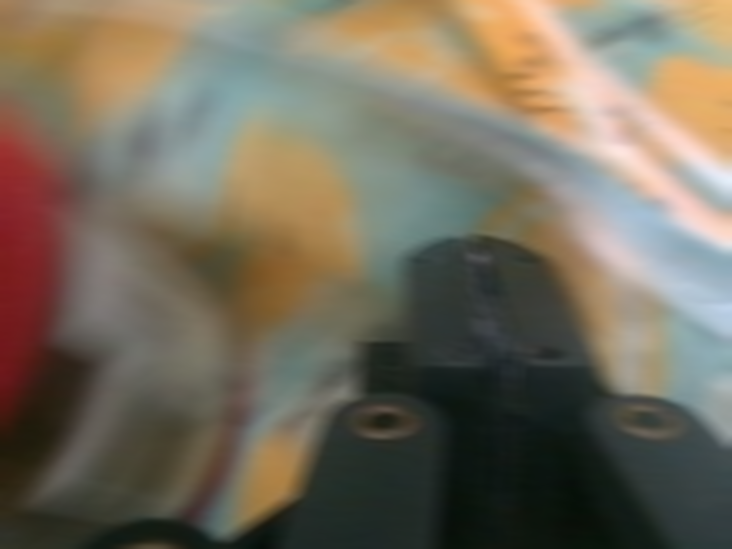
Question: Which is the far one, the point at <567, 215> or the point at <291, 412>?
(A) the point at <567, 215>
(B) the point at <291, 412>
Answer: (B)

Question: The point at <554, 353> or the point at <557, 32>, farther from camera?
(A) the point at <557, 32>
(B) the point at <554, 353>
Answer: (A)

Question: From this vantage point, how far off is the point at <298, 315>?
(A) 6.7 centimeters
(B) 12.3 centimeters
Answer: (B)

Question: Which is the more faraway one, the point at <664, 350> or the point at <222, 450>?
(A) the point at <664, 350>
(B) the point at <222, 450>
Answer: (B)

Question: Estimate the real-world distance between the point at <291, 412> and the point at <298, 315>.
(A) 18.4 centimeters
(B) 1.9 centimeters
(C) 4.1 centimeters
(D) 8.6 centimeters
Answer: (B)

